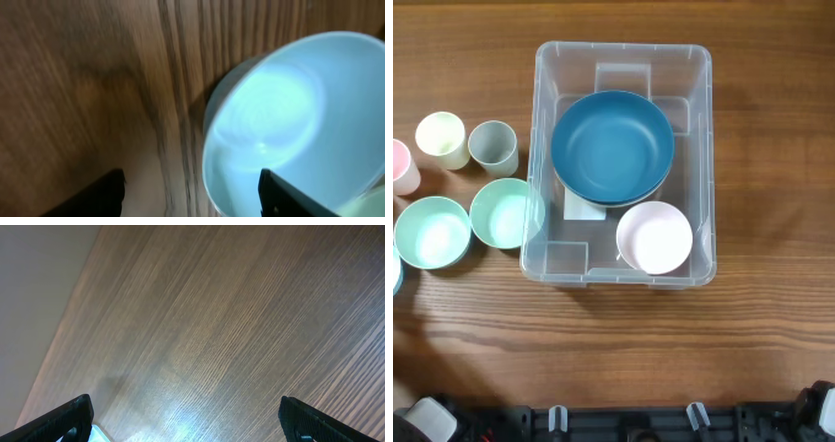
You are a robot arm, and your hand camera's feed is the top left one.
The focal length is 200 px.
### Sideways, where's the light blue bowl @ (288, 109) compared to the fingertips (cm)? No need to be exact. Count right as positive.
7

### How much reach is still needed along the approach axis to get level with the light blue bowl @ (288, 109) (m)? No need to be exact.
0.06

